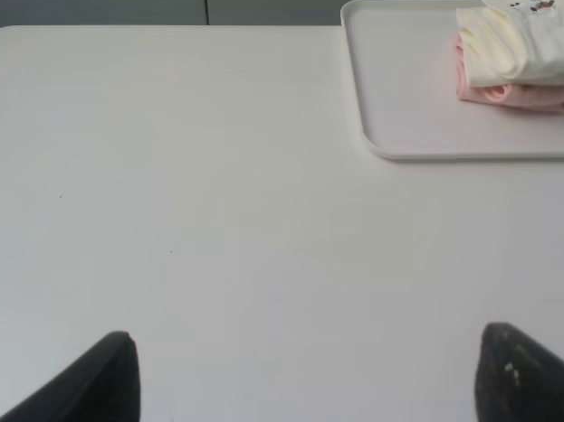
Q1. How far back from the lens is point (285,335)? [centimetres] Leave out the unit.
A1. 39.3

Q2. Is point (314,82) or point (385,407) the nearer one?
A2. point (385,407)

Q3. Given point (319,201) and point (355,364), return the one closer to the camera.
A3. point (355,364)

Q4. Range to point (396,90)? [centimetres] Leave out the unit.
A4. 57.7

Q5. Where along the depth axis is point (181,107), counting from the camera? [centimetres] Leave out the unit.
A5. 53.8

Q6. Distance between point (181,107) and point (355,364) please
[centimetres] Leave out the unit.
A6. 29.9

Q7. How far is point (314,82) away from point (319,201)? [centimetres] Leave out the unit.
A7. 16.2

